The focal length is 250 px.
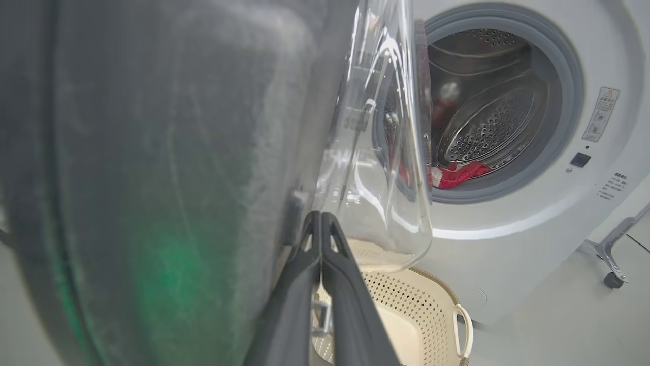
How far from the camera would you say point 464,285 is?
0.569 metres

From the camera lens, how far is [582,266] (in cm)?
97.4

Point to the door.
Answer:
[152,153]

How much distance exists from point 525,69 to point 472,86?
80 millimetres

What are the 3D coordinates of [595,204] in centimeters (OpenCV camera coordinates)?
(45.2, 1.2, 39.6)

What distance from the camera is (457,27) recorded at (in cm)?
36.5

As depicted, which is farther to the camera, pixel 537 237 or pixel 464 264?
pixel 464 264

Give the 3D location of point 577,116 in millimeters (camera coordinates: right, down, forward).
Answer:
(386, -124, 362)

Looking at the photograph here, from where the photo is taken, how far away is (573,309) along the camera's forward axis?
76.7 centimetres

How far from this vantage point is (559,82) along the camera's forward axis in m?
0.350

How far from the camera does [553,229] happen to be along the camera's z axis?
0.441m

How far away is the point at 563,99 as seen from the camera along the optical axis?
0.357 meters

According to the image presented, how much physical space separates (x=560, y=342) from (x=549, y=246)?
0.433 metres

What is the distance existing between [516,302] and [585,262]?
2.657 ft

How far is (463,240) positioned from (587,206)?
0.681 ft

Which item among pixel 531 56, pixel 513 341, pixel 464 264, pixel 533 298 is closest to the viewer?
pixel 531 56

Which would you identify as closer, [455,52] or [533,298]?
[455,52]

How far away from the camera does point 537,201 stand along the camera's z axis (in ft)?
1.450
